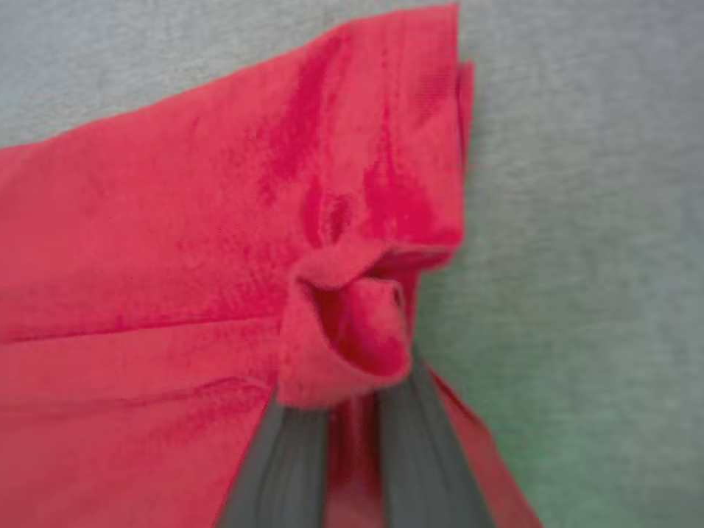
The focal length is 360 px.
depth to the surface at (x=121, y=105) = 12.1 cm.
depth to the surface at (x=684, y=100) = 9.1 cm.
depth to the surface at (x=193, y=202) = 10.5 cm.
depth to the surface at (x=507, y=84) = 10.0 cm.
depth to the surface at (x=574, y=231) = 9.3 cm.
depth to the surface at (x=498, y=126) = 9.9 cm.
